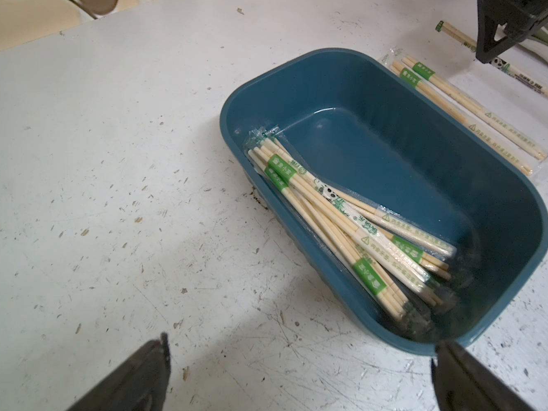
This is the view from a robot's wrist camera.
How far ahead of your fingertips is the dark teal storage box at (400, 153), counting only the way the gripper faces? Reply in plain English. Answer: 220 mm or so.
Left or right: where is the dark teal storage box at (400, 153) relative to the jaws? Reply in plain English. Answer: From what I can see, right.
